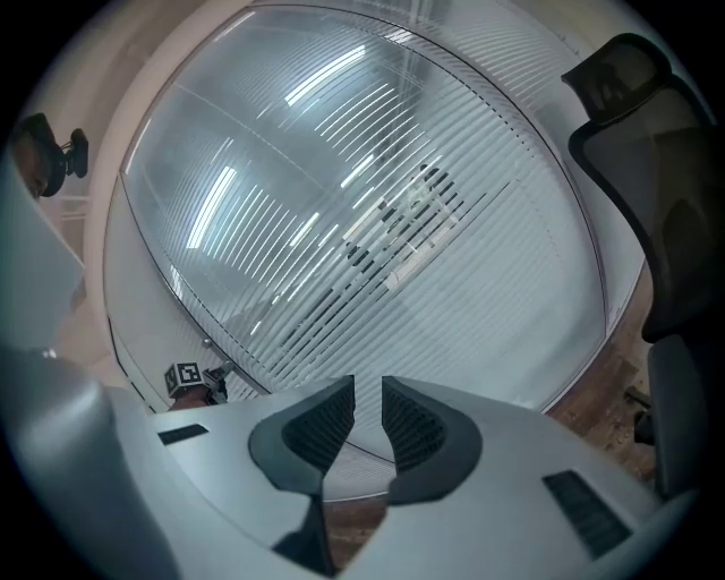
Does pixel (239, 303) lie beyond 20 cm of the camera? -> yes
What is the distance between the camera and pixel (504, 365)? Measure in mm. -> 399 mm
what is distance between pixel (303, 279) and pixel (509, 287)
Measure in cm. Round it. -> 51 cm
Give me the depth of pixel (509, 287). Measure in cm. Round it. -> 36 cm
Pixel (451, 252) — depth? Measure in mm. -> 349 mm
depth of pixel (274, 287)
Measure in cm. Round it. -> 39 cm
